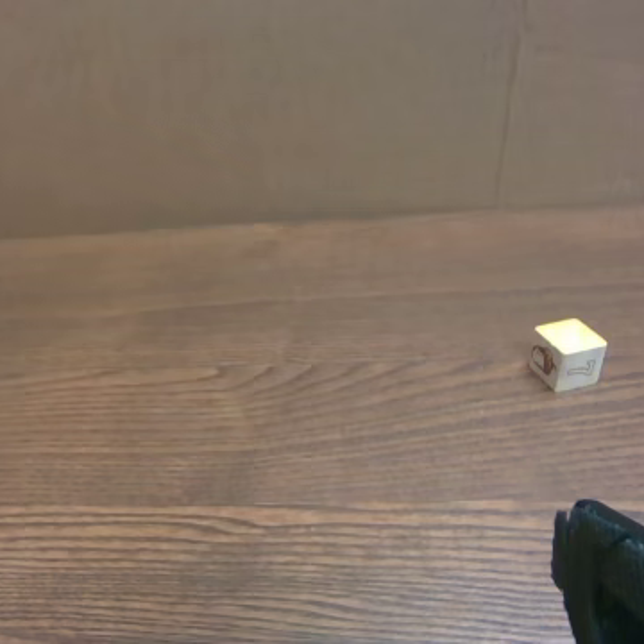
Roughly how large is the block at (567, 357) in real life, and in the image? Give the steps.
Actual span: about 4.3 cm
Edge pixels: (567, 319), (567, 389)
Span in pixels = 389 - 319 = 70 px
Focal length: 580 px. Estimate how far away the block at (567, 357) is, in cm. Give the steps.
Depth = focal length * actual span / span in pixels = 580 * 4.3 / 70 = 35.6 cm
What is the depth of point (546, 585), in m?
0.251
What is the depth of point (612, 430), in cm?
32.2
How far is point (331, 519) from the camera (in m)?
0.292
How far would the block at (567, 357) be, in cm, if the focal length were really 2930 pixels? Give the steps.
Depth = focal length * actual span / span in pixels = 2930 * 4.3 / 70 = 180.0 cm
